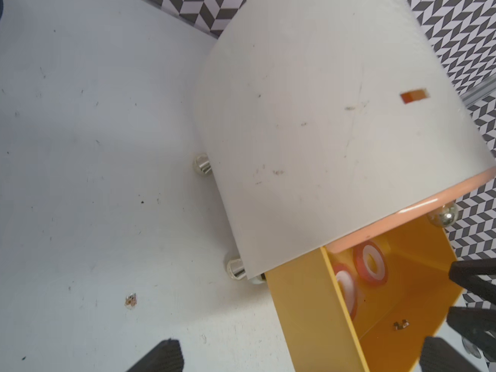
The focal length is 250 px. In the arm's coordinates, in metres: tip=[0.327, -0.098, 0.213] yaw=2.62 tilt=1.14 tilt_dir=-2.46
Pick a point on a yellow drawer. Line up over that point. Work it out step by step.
Yellow drawer: pixel (354, 357)
Going straight down, the gripper lands at: (148, 351)
Offset right in the picture ~ 0.080 m
Offset up in the picture ~ -0.005 m
Picture right, in the arm's axes = (cos(yaw), sin(yaw)) = (cos(2.62), sin(2.62)) = (-0.867, 0.498)
Picture up, in the arm's axes = (-sin(yaw), cos(yaw)) = (-0.498, -0.867)
Move = offset right * picture right + offset up * picture up = 0.080 * (-0.867, 0.498) + (-0.005) * (-0.498, -0.867) = (-0.067, 0.044) m
Target = tip + move = (0.327, -0.098) + (-0.067, 0.044) = (0.260, -0.054) m
Length of the move = sqrt((-0.067)**2 + 0.044**2) = 0.080 m
Lined up already (within 0.02 m)? 0.080 >= 0.02, so no
